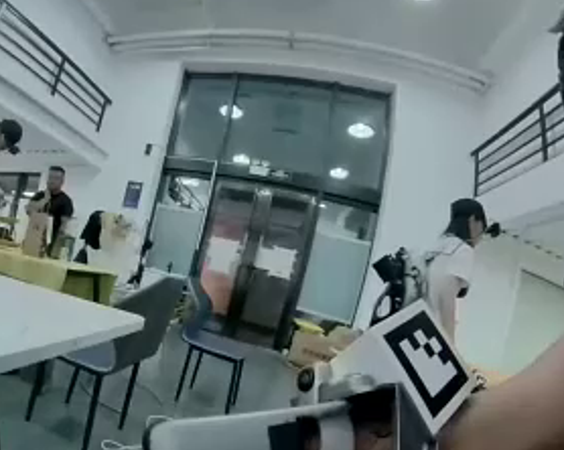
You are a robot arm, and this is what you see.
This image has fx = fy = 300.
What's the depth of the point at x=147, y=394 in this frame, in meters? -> Approximately 1.607 meters.
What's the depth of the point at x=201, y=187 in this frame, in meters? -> Approximately 5.041 meters.
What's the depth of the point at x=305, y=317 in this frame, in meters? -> Approximately 4.749 meters.
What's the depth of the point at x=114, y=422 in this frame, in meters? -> Approximately 1.140 meters.
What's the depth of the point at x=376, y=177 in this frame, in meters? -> Approximately 5.248 meters.
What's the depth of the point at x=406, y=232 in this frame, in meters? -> Approximately 4.876 meters.
